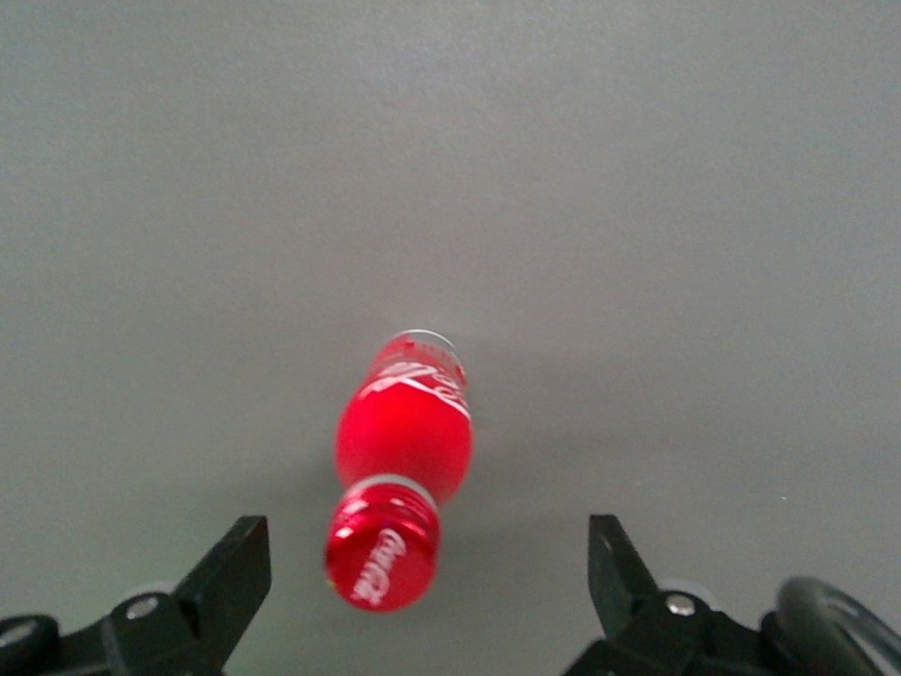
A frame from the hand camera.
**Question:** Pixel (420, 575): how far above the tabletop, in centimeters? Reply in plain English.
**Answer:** Its height is 19.3 cm.

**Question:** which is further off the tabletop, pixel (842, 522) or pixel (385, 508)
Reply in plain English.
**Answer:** Pixel (385, 508) is higher.

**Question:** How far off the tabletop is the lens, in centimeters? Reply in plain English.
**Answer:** It's 30.3 cm up.

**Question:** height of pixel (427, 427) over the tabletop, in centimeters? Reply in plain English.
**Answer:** It's 14.2 cm up.

